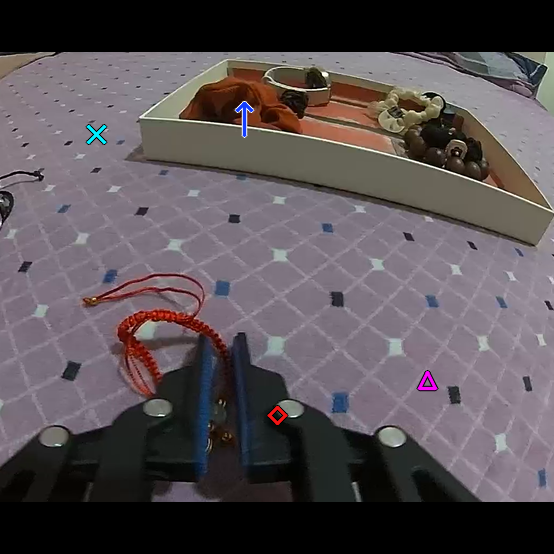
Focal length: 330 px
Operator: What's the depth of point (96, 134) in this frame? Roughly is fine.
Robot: Roughly 253 mm.
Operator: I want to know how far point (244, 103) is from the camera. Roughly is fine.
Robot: Roughly 205 mm.
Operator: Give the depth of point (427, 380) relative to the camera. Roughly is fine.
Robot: Roughly 130 mm.
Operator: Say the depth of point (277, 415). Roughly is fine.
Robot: Roughly 76 mm.
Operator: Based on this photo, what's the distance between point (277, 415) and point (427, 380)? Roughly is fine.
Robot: Roughly 86 mm.
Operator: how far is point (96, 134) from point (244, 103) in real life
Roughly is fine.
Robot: Roughly 152 mm.
